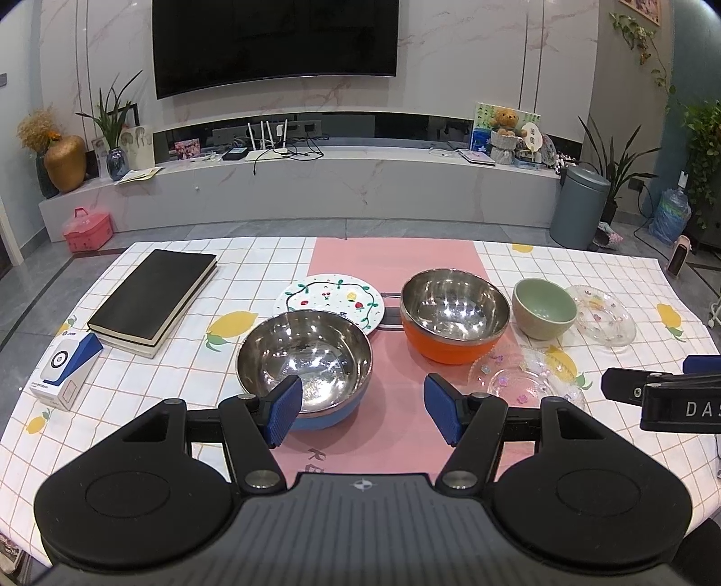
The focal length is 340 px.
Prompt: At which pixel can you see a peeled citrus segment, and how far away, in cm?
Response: I can't tell, because I don't see any peeled citrus segment.

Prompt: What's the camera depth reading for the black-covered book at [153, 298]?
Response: Depth: 43.8 cm.

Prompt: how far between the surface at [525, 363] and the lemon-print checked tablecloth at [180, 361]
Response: 43.8 cm

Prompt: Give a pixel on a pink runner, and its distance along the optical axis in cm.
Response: [397, 262], 56.2 cm

